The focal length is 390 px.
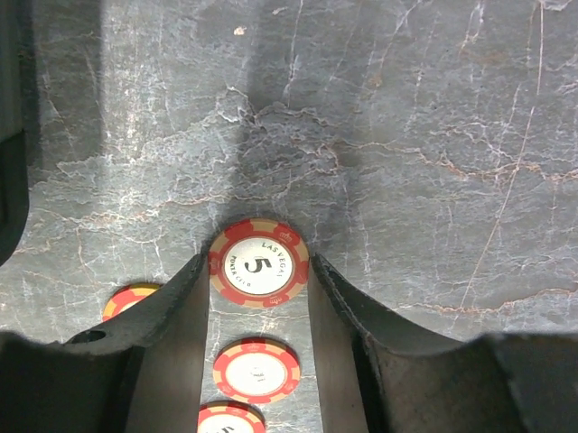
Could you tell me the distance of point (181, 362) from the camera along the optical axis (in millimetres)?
86

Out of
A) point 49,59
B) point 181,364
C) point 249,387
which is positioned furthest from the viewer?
point 249,387

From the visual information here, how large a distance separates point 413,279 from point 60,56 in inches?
5.80

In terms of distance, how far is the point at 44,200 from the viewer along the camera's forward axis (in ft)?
0.447

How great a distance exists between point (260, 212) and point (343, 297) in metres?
0.054

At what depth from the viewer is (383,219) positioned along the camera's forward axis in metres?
0.146

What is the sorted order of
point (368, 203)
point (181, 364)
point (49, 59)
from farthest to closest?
point (368, 203) > point (49, 59) > point (181, 364)

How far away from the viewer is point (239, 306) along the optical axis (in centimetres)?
16.2

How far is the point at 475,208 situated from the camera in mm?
146

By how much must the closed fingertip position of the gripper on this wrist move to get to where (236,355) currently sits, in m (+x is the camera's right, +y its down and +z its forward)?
(-0.012, 0.044, 0.022)

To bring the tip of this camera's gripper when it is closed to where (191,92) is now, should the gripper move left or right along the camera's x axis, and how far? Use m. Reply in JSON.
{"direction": "left", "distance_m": 0.020}

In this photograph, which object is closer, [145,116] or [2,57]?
[2,57]

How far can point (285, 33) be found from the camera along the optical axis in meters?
0.116

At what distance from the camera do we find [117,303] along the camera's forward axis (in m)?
0.156

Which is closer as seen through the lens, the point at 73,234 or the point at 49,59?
the point at 49,59

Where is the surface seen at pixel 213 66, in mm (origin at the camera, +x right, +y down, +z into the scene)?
(-23, -46, 119)

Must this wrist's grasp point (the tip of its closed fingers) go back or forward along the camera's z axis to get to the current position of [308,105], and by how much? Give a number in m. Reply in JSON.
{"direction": "back", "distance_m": 0.023}

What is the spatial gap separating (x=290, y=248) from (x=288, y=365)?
62mm

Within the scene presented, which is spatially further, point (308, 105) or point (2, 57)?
point (308, 105)

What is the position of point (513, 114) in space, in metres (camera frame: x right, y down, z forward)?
(0.072, -0.033, 0.131)

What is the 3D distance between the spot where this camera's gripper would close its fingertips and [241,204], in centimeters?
2.4

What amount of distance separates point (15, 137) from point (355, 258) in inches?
4.74

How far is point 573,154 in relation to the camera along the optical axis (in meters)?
0.138

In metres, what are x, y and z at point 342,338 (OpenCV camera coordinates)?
(0.011, 0.024, 0.078)

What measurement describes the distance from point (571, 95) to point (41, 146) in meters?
0.174

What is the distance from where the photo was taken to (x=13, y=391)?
33 mm

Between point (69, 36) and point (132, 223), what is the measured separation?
2.53 inches
